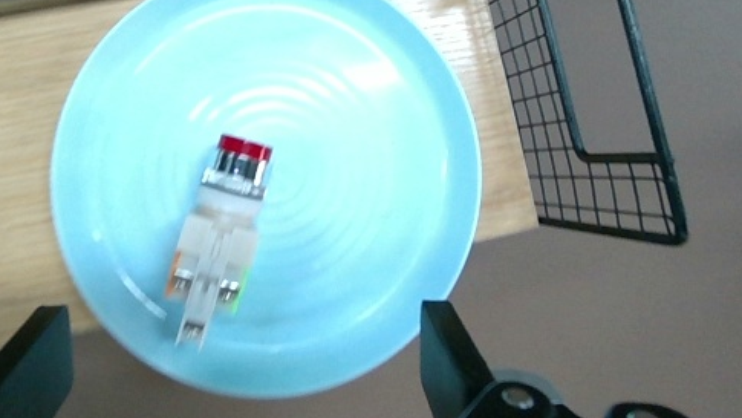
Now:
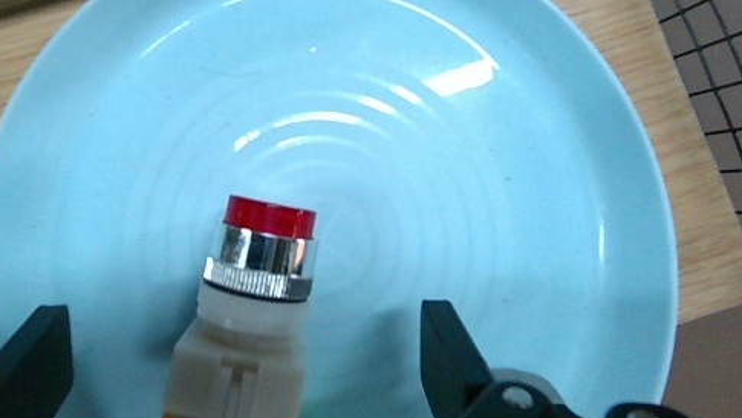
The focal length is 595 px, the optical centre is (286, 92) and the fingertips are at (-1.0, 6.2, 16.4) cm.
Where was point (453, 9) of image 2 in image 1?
[371, 32]
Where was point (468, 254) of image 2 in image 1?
[364, 186]
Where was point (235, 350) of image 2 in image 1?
[219, 220]
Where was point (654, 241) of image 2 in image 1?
[470, 185]
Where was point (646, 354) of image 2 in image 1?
[456, 253]
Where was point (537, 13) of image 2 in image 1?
[421, 40]
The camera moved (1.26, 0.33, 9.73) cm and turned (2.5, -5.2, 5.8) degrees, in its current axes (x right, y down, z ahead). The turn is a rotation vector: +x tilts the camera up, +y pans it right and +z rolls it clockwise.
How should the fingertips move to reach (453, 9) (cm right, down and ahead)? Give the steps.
Match in image 1: (371, 32)
Lens distortion: small
Without the rotation = (371, 32) rotated by (-2.5, 5.2, -5.8) degrees = (421, 46)
Shift in y = 46 − 9 = 37 px
Pixels from centre = 46 − 92 = -46 px
Depth = (focal length × move down − pixels from centre × move ahead) / shift = (595 × 0.33 − (-46) × 9.73) / 37 = (196.35 − (-447.58)) / 37 = 643.93 / 37 = 17.4 cm
Right of the camera = (x − centre x) × depth / focal length = (453 − 286) × 17.4 / 595 = 4.9 cm
Down from the camera = (y − centre y) × depth / focal length = (9 − 92) × 17.4 / 595 = -2.4 cm
From the fingertips = (right, down, depth) − fingertips = (4.9, -2.4, 17.4) − (-1.0, 6.2, 16.4) = (5.9, -8.6, 1.0) cm
Between the fingers? no
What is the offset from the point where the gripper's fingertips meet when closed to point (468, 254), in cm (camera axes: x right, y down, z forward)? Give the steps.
Match in image 1: (364, 186)
Lens distortion: small
Without the rotation = (364, 186) rotated by (-2.5, 5.2, -5.8) degrees = (431, 203)
Shift in y = 203 − 254 = -51 px
Pixels from centre = 203 − 92 = 111 px
Depth = (focal length × move down − pixels from centre × move ahead) / shift = (595 × 0.33 − 111 × 9.73) / (-51) = (196.35 − 1080.03) / (-51) = -883.68 / (-51) = 17.3 cm
Right of the camera = (x − centre x) × depth / focal length = (468 − 286) × 17.3 / 595 = 5.3 cm
Down from the camera = (y − centre y) × depth / focal length = (254 − 92) × 17.3 / 595 = 4.7 cm
From the fingertips = (right, down, depth) − fingertips = (5.3, 4.7, 17.3) − (-1.0, 6.2, 16.4) = (6.3, -1.5, 0.9) cm
Between the fingers? no
